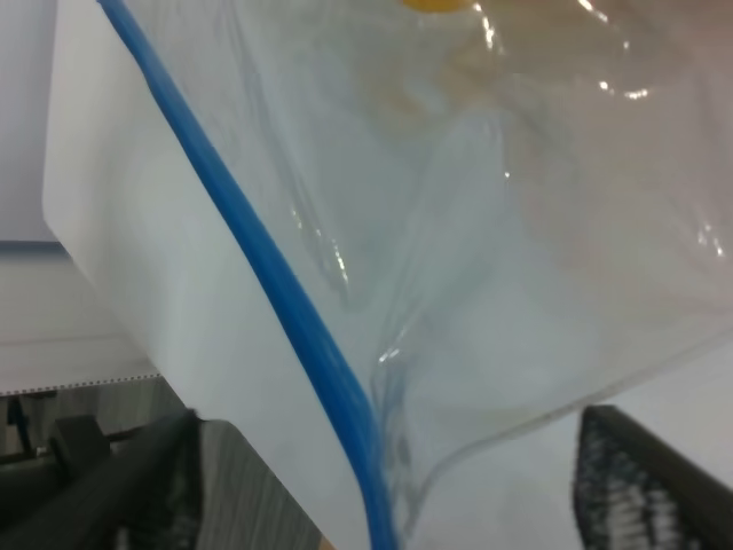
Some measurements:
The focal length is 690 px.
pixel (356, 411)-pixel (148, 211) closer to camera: Pixel (356, 411)
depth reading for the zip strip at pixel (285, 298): 349 millimetres
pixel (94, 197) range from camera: 535 millimetres
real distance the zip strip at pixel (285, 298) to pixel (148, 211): 165 millimetres
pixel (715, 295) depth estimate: 193 millimetres
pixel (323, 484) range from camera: 327 millimetres
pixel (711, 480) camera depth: 91 millimetres
